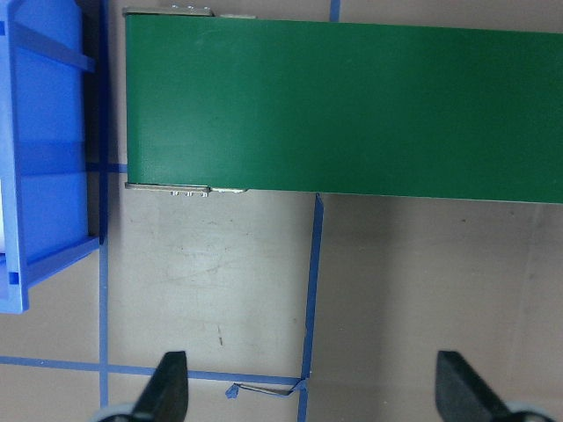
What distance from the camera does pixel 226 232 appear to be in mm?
460

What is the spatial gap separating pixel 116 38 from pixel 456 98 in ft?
1.14

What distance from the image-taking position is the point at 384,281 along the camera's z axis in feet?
1.53

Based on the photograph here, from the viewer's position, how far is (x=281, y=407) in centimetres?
49.0

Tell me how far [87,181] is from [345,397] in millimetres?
389

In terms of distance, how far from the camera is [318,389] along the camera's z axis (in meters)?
0.49

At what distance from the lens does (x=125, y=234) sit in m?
0.46

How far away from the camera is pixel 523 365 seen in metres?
0.48

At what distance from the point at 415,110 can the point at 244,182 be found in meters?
0.17

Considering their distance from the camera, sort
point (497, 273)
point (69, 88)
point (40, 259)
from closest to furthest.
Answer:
1. point (40, 259)
2. point (69, 88)
3. point (497, 273)

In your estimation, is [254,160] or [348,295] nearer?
[254,160]

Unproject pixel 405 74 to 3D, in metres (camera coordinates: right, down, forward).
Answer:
(0.109, -0.124, 0.364)

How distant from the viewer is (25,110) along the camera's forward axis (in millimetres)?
332

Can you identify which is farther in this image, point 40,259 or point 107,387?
point 107,387

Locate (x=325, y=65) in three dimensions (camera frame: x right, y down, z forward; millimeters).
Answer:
(37, -131, 364)

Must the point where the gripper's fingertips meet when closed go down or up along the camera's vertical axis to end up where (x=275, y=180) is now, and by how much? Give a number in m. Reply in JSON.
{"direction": "up", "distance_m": 0.087}

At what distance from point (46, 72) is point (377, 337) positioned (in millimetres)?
434

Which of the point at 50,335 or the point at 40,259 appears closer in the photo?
the point at 40,259

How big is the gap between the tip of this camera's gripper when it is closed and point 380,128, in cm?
26.1

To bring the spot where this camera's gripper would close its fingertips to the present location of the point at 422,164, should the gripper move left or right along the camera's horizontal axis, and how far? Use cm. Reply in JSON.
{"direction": "right", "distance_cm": 11.5}

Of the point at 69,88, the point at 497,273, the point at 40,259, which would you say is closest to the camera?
the point at 40,259

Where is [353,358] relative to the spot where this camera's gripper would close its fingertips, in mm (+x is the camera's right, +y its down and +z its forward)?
(69, 114, 320)

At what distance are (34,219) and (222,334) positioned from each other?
0.770ft

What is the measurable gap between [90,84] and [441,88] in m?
0.36

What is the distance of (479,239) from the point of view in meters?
0.46

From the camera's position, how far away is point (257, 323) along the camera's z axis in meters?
0.47

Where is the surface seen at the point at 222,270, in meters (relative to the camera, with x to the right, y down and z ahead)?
(-0.071, 0.066, 0.466)
